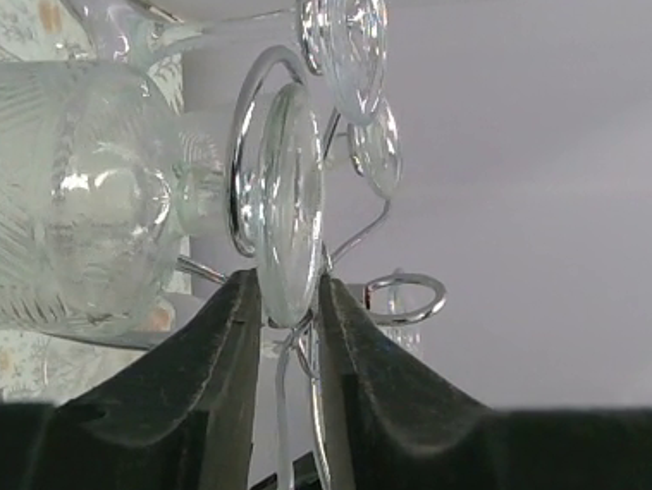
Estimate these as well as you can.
Between pixel (399, 219) and pixel (147, 272), the one that comes first in depth is pixel (147, 272).
From the viewpoint of this photo, pixel (338, 293) is 12 centimeters away.
Taking depth into account, pixel (338, 293) and pixel (33, 91) are 8 centimeters apart.
Going straight from pixel (47, 250) to pixel (362, 232) covers 74 centimeters.
The z-distance from the camera to pixel (362, 232) is 87 centimeters.
The photo places pixel (441, 475) at a depth of 4 centimeters.
Measured point to point, pixel (399, 219) and pixel (441, 475) are 84 centimeters apart.
Along the camera's viewing axis, pixel (33, 91) is 15 centimeters out.
